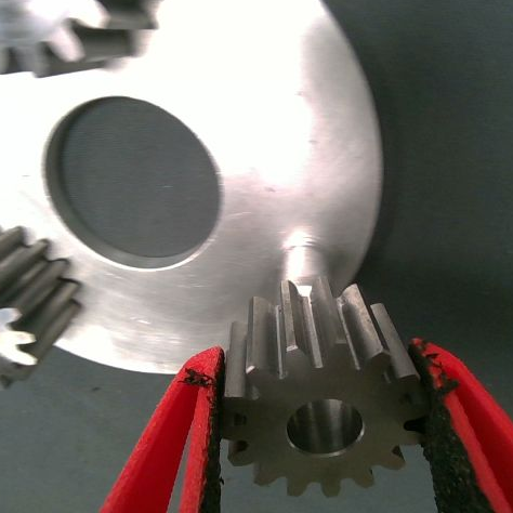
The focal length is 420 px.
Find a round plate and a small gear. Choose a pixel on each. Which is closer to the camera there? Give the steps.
Round plate: at (257, 69), depth ≈ 10.4 cm
Small gear: at (324, 394), depth ≈ 8.0 cm
Compare the depths: 8.0 < 10.4
Closer: small gear
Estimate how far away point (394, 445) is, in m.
0.09
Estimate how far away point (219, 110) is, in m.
0.11
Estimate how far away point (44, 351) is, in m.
0.12
